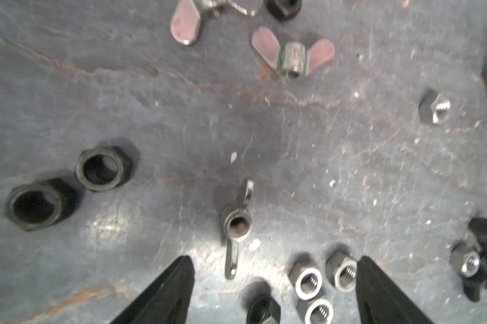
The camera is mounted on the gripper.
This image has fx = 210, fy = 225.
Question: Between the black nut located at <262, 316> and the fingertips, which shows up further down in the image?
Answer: The black nut located at <262, 316>

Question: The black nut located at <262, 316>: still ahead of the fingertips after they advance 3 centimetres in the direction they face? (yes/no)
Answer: No

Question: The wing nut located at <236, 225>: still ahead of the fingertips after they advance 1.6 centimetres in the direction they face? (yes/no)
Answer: Yes

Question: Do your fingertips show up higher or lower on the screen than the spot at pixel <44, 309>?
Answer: Higher

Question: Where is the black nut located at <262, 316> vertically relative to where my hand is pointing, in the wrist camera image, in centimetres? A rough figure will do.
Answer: 6 centimetres down

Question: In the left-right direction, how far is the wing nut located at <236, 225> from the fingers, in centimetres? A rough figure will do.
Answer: 2 centimetres to the left

